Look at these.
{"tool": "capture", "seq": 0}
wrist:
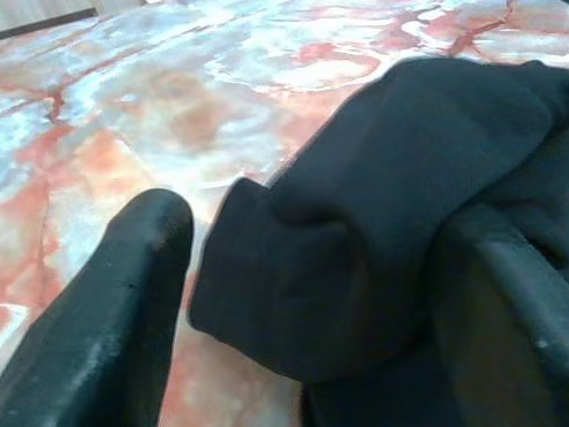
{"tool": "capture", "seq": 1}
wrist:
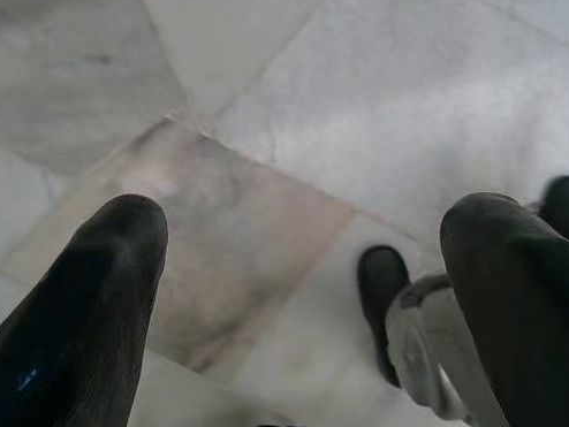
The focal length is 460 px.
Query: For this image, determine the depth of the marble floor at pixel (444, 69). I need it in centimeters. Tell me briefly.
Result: It's roughly 62.4 cm from the lens.
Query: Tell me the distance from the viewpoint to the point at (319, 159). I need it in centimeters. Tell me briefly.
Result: That's 63.2 cm.
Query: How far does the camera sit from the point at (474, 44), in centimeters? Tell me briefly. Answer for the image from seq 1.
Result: About 62.2 cm from the camera.
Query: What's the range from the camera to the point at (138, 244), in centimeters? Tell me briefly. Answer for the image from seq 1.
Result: About 8.5 cm.
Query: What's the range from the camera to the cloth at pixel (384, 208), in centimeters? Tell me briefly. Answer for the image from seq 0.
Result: Close to 8.7 cm.
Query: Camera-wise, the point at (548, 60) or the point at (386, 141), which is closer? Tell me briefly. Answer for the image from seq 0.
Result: I'd say the point at (386, 141).
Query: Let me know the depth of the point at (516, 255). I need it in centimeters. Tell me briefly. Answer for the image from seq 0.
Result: Somewhere near 7.1 cm.
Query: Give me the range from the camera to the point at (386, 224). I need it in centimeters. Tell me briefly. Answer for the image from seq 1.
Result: Looks like 63.7 cm.
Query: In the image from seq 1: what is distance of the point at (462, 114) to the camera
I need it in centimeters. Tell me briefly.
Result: Close to 62.8 cm.
